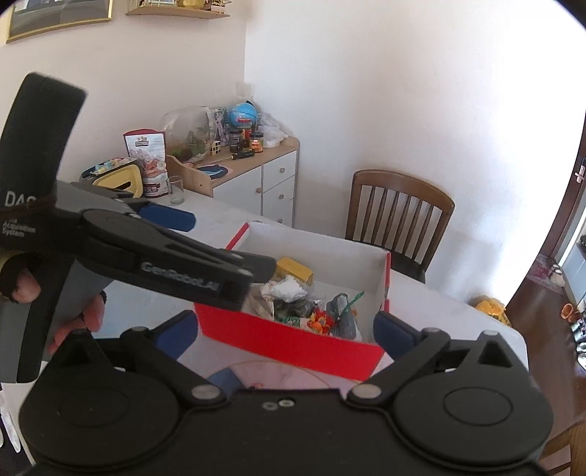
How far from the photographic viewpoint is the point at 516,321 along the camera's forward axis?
1.259 metres

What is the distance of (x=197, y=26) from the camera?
0.829m

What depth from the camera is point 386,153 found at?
1.085 metres

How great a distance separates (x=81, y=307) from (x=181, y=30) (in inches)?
46.45

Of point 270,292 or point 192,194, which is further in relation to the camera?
point 192,194

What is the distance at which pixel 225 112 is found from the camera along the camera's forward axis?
1189 millimetres

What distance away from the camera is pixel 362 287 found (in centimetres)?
53.0

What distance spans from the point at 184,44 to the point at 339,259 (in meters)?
1.067

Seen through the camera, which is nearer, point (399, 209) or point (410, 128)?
point (410, 128)

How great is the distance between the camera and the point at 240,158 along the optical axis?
108.4 cm

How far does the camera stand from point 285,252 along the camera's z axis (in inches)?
21.23

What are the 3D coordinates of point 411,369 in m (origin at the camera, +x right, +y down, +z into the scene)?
(0.034, 0.033, 0.065)

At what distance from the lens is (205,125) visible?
1.044 metres

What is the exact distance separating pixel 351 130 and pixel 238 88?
622mm

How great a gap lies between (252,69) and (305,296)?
1251mm

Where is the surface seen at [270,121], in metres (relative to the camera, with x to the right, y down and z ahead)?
(-0.080, -0.625, 1.230)

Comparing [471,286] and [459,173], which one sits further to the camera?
[471,286]

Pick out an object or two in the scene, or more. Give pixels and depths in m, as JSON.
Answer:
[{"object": "yellow box", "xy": [294, 269], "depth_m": 0.509}, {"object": "white sideboard", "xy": [256, 176], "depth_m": 1.063}]
